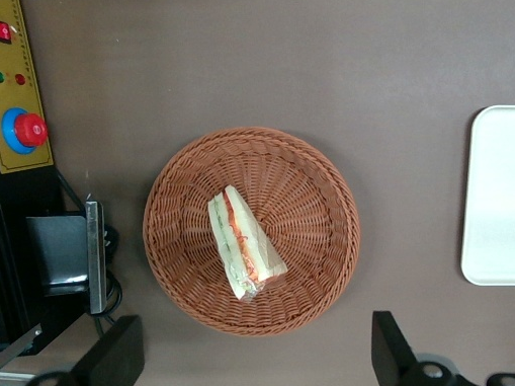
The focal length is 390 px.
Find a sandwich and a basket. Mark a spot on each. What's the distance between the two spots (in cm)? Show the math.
Sandwich: at (244, 244), depth ≈ 48.9 cm
Basket: at (317, 276), depth ≈ 57.3 cm
Difference across the image ≈ 10.9 cm
Depth difference = 57.3 - 48.9 = 8.4 cm
Straight-line distance = √(difference across the image² + depth difference²) = √(10.9² + 8.4²) = 13.8 cm
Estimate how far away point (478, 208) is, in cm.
57.2
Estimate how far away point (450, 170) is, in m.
0.565
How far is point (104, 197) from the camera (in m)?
0.576
